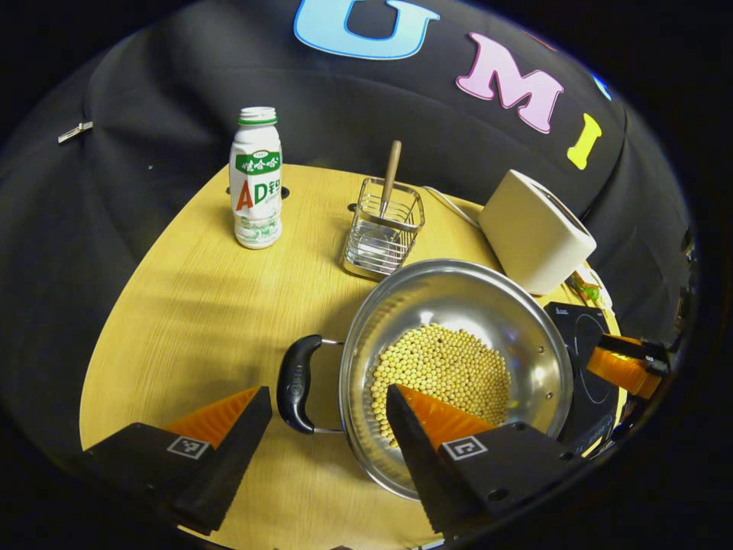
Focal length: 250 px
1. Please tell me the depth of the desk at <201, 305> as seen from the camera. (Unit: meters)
around 0.206 meters
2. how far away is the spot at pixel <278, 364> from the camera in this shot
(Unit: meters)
around 0.192 meters
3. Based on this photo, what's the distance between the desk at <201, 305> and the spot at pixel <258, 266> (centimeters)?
around 8.5 centimeters
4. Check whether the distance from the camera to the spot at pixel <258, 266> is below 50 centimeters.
yes
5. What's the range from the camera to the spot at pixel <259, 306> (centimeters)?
around 22.6 centimeters
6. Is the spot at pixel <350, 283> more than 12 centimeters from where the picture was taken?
yes
